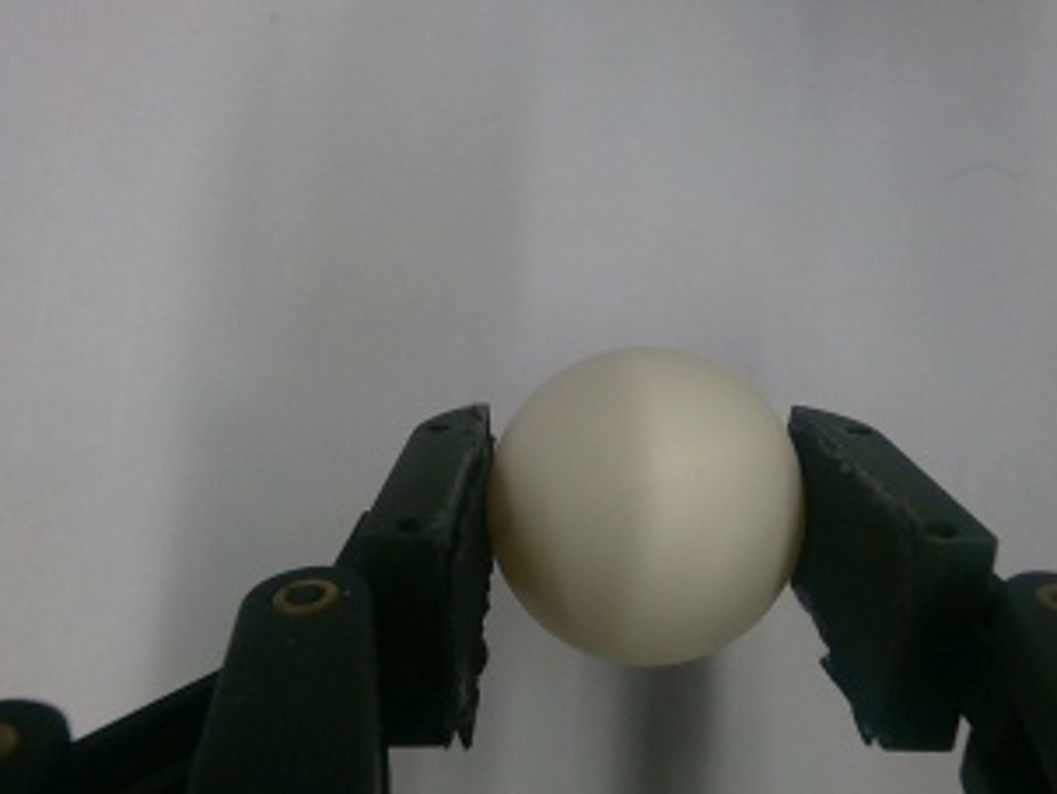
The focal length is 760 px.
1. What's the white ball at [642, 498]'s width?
3.4 centimetres.
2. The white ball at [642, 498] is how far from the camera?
7.5 centimetres.
